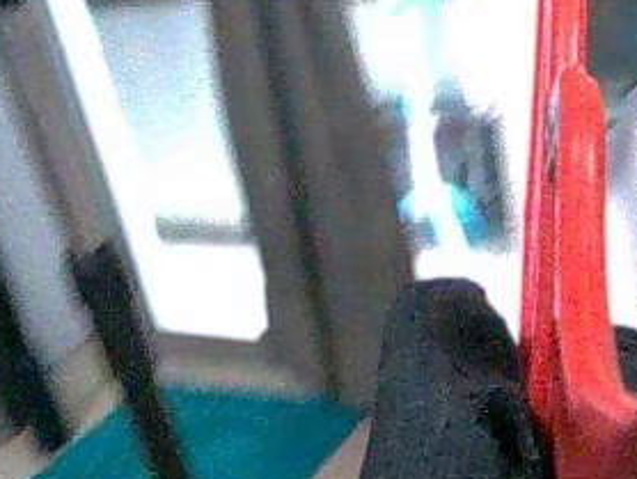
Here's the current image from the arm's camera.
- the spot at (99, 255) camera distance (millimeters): 513
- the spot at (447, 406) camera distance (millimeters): 70
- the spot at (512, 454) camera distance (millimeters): 64
